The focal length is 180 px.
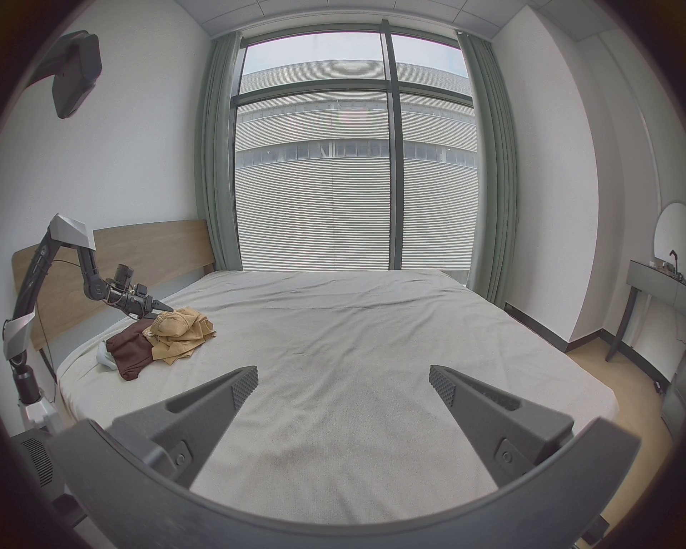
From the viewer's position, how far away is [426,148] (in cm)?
126.8

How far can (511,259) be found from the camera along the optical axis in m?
1.29

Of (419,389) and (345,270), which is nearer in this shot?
(419,389)

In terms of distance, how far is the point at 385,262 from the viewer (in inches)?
64.44

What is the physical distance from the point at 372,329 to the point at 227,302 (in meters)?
0.75

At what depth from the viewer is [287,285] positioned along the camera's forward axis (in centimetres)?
114.7

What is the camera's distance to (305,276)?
135.0 cm

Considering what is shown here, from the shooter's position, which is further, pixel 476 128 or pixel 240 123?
pixel 240 123

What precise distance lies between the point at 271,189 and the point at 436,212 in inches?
55.92

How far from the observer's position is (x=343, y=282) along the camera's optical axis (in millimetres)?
1196

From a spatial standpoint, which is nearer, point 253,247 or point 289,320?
point 289,320

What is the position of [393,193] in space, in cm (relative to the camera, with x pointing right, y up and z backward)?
(41.8, 66.7, -140.4)

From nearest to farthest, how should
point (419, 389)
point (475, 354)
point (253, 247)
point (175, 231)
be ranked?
point (419, 389)
point (475, 354)
point (175, 231)
point (253, 247)

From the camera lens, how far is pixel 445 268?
1514mm

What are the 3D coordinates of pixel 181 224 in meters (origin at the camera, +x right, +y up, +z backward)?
(-1.211, 0.377, -1.092)

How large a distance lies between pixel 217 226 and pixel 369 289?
1.37 m

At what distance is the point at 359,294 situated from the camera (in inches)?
39.19

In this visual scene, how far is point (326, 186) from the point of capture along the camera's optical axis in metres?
1.46

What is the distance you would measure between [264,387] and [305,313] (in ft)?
1.33

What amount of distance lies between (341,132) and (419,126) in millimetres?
671

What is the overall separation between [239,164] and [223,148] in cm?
22.1

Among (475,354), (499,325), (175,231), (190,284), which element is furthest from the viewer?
(190,284)

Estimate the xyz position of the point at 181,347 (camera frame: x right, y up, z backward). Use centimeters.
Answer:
(-54.0, -24.3, -47.3)
